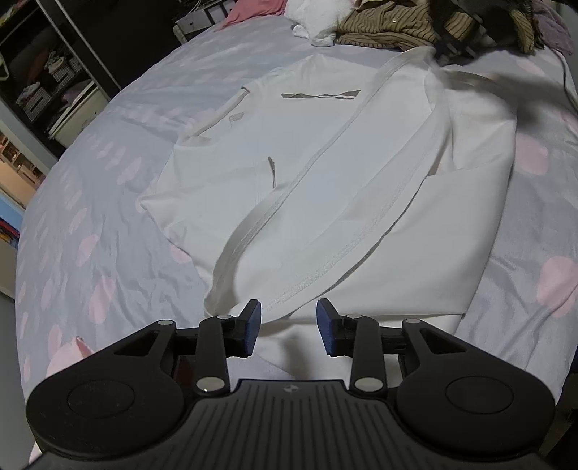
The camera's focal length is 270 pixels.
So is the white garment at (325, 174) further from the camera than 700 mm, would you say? No
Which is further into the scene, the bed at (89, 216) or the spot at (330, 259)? The bed at (89, 216)
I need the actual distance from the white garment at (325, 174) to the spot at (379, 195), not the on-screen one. 72 mm
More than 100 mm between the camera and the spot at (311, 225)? Yes
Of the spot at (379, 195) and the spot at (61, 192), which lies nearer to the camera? The spot at (379, 195)
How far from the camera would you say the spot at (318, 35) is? 495 mm
